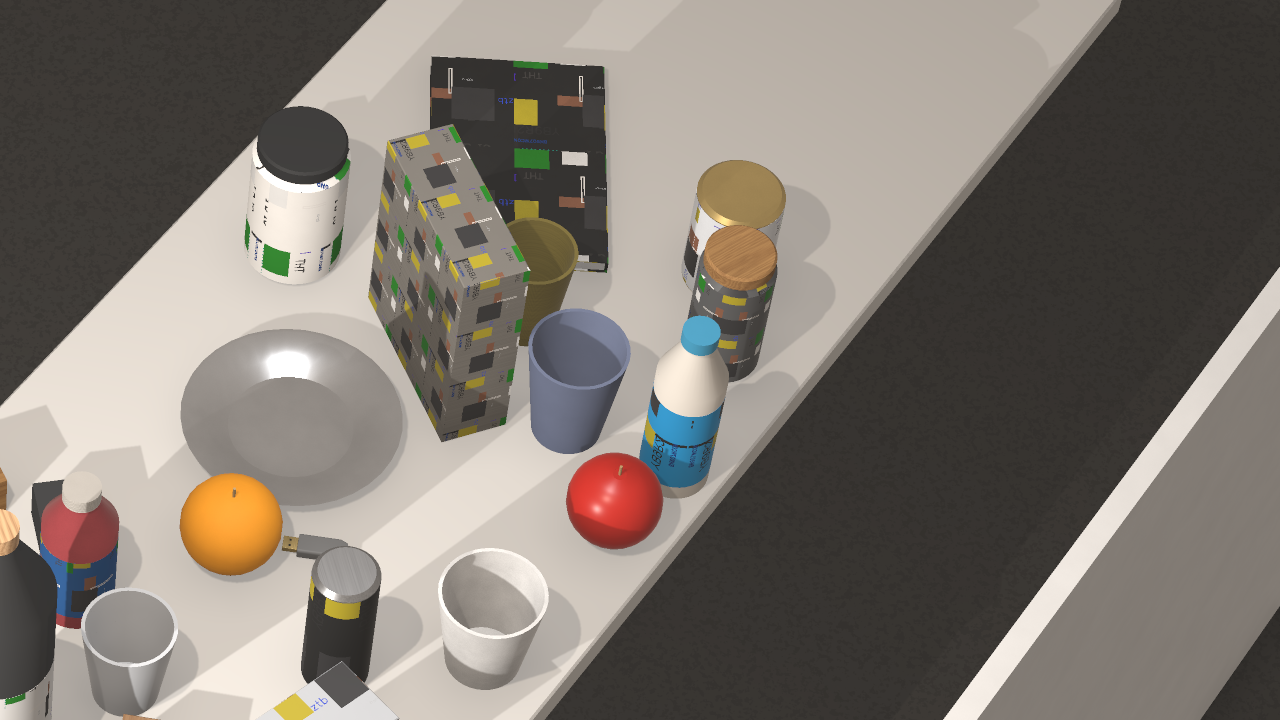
the cup at (574,377) camera depth (meters)	4.13
the book at (533,140) to the cup at (574,377) straight line (meters)	0.27
range to the book at (533,140) (meters)	4.30
depth reading for the surface at (462,414) (meters)	4.09
distance from camera to the plug at (310,545) (meters)	4.02
distance camera to the surface at (581,115) (meters)	4.33
